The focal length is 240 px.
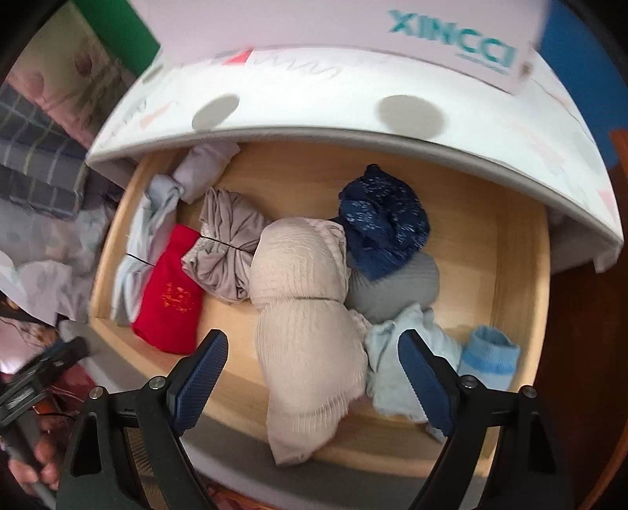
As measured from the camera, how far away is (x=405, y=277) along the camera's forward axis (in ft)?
0.546

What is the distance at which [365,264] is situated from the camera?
168 millimetres

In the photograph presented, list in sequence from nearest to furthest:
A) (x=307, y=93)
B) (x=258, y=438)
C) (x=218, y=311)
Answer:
(x=307, y=93) → (x=258, y=438) → (x=218, y=311)

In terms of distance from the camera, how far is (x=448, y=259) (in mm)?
201

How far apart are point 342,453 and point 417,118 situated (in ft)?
0.621

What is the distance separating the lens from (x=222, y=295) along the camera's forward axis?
205mm

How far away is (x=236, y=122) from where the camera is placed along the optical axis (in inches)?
4.09

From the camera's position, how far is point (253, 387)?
0.652 feet

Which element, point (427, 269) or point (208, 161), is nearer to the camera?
point (427, 269)

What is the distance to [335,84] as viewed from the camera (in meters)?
0.098

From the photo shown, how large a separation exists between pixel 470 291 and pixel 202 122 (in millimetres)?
249

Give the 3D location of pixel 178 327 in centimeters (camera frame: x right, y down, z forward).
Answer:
(-12.7, 5.9, 20.0)

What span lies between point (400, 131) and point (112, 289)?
0.301 metres

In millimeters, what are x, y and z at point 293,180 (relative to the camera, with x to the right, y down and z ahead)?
(-19, -92, 249)

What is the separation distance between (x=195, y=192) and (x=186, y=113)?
131mm

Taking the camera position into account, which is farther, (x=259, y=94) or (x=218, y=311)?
(x=218, y=311)

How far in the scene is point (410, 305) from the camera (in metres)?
0.167

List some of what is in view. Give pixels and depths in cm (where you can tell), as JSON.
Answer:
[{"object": "drawer", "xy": [522, 283]}, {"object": "navy roll", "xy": [383, 228], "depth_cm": 16.5}, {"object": "red roll", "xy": [169, 294], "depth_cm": 19.5}]
